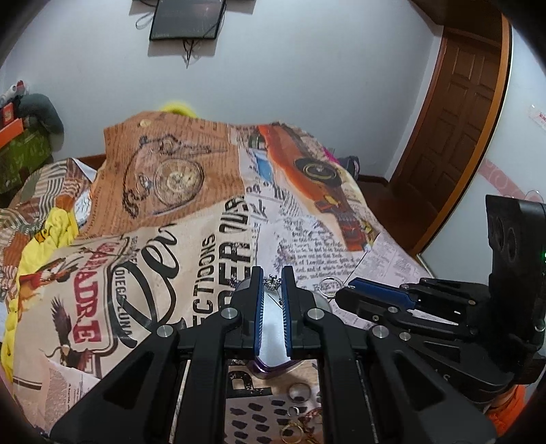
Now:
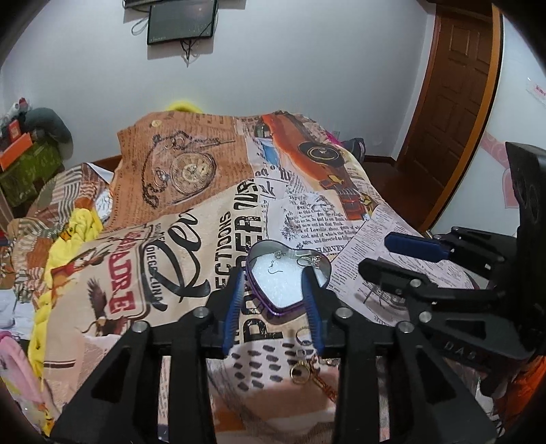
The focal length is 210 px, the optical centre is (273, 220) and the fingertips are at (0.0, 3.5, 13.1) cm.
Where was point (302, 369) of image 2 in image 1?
[294, 429]
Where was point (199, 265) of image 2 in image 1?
[175, 297]
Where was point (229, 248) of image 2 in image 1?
[210, 281]
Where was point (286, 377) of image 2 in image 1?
[276, 437]
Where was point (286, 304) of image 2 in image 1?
[279, 360]
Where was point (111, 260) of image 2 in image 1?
[76, 279]
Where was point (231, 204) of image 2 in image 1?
[217, 225]
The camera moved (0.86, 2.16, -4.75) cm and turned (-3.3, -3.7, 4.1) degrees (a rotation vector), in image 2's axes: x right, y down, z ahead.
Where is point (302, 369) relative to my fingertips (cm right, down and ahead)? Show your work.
Same point in image 1: (294, 429)
Lens distortion: too large to triangulate
Depth ≈ 16.2 cm
Right of the camera ≈ 2.8 cm
Down from the camera ≈ 14.2 cm
Offset = (right, down, depth) − fingertips = (2.8, 14.2, 16.2) − (0.0, 3.5, 13.1) = (2.8, 10.7, 3.1) cm
Between the fingers? no
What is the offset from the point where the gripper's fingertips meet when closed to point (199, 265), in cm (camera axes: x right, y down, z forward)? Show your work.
Same point in image 1: (175, 297)
Lens distortion: too large to triangulate
Depth ≈ 27.2 cm
Right of the camera ≈ -10.1 cm
Down from the camera ≈ 6.3 cm
Offset = (right, down, depth) − fingertips = (-10.1, 6.3, 27.2) − (0.0, 3.5, 13.1) = (-10.1, 2.8, 14.1) cm
Between the fingers? no
